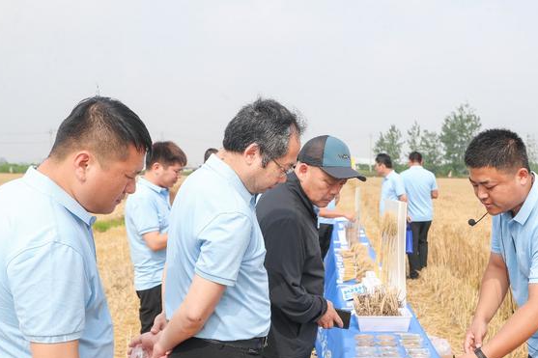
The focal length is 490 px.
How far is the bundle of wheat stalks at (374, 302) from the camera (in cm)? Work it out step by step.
Opposite edges: (353, 302), (402, 301)
Actual span ~ 34.8 cm
Span in pixels = sqrt((402 - 353)**2 + (302 - 301)**2) = 49 px
Distance from the camera = focal length * actual span / span in pixels = 490 * 34.8 / 49 = 348.0 cm
